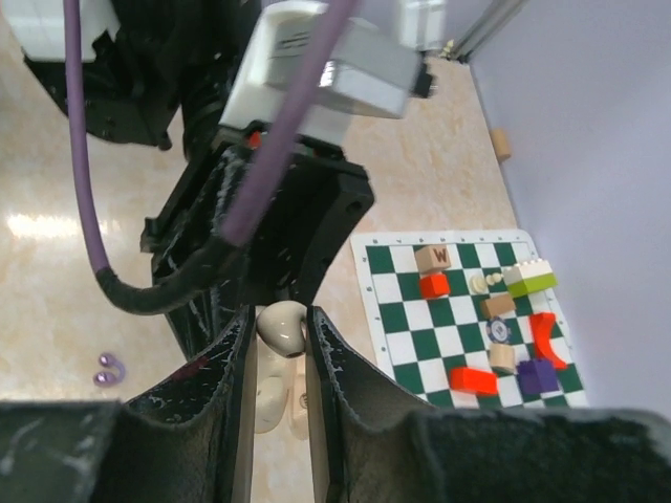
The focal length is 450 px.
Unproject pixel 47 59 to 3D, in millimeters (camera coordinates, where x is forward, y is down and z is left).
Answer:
(229, -103, 154)

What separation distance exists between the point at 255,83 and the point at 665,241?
601 mm

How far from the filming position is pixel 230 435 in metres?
0.07

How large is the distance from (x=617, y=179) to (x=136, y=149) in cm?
61.3

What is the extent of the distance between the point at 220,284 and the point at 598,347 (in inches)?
24.65

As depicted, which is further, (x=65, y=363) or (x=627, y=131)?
(x=627, y=131)

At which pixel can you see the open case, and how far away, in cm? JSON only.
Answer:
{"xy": [271, 393], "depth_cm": 18.4}

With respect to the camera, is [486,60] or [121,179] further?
[486,60]

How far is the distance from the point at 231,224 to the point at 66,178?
1.369 feet

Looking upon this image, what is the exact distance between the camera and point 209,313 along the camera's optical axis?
0.20 metres

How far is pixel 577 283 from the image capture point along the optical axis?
679mm

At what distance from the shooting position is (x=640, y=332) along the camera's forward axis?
1.987ft

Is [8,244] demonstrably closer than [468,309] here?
Yes

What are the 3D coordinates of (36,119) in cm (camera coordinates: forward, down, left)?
(44.0, -13.6, 30.9)

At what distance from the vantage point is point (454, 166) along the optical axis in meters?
0.71

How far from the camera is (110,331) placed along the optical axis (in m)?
0.41

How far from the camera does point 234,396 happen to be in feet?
0.26

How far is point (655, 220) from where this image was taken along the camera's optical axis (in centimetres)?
59.4
